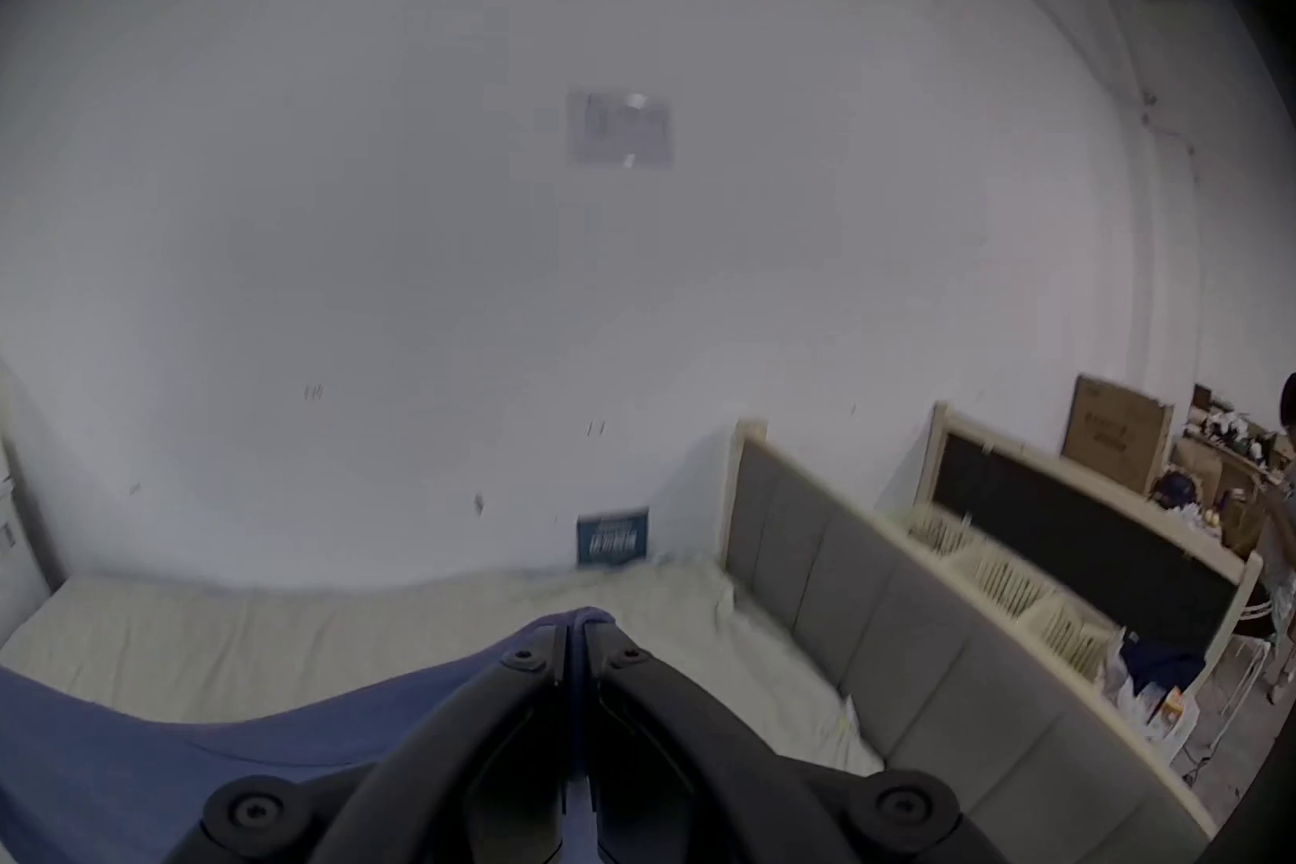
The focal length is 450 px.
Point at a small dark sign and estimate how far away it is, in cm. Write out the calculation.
Pixel: (608, 536)
Edges: (577, 539), (646, 536)
Apparent span = √((646 − 577)² + (539 − 536)²) = 69 px
Actual span ≈ 17.3 cm
Depth = focal length × actual span ÷ apparent span = 450 × 17.3 ÷ 69 = 112.8 cm
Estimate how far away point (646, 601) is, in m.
0.89
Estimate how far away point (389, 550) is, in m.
0.96
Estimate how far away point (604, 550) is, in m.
1.07
